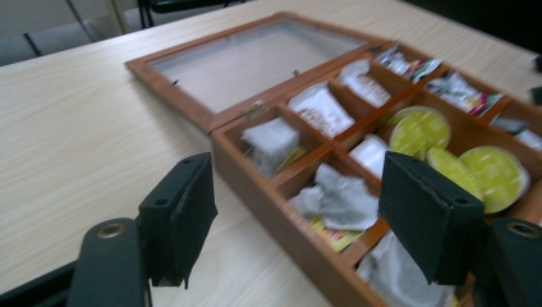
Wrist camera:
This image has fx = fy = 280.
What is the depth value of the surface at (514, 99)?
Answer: 0.265 meters
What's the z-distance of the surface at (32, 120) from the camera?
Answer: 0.274 meters
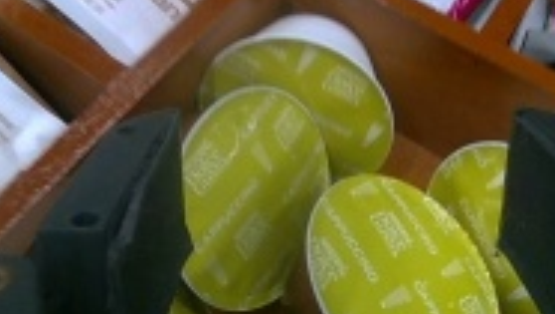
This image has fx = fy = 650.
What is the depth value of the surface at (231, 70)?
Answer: 0.167 meters
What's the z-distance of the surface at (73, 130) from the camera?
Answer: 0.141 meters
